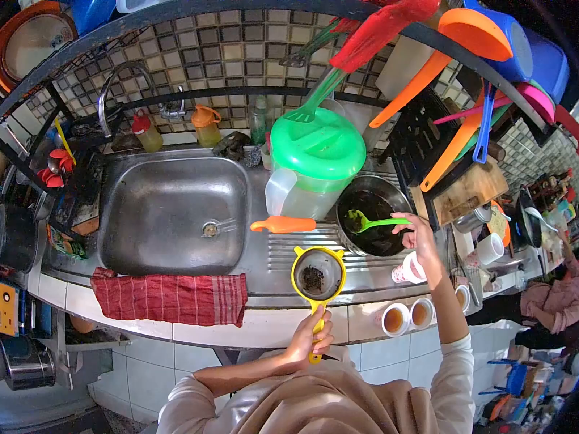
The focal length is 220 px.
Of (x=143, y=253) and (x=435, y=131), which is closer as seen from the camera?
(x=435, y=131)

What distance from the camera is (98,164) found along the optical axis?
20.94 inches

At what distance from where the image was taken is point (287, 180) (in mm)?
304

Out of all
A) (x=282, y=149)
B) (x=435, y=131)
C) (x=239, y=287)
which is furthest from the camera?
(x=239, y=287)

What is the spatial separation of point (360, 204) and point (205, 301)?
1.410ft

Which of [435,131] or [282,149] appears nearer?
[282,149]

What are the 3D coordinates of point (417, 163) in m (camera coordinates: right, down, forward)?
(0.290, -0.122, 0.432)

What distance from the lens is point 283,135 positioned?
12.59 inches

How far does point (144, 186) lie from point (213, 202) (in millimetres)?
271

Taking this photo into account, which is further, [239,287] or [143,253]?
[143,253]

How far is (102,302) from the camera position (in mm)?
390

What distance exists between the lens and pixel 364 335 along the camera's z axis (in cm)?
44.8

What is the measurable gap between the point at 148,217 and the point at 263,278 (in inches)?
18.21

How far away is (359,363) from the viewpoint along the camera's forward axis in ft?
3.857

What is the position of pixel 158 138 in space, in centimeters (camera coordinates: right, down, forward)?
(-40.8, -25.2, 58.5)

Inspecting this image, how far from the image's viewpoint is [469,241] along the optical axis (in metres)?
0.583

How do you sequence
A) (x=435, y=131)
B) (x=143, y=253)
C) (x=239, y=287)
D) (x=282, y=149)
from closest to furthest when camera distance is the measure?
(x=282, y=149) < (x=435, y=131) < (x=239, y=287) < (x=143, y=253)

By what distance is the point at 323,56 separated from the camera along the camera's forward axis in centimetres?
41.6

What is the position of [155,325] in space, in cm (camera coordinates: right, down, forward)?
(-30.6, 25.0, 40.2)

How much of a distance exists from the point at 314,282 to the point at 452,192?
1.225ft

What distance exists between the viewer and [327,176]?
0.345 m

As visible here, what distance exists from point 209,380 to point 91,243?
52.3 centimetres

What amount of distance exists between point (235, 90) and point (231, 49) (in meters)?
0.124
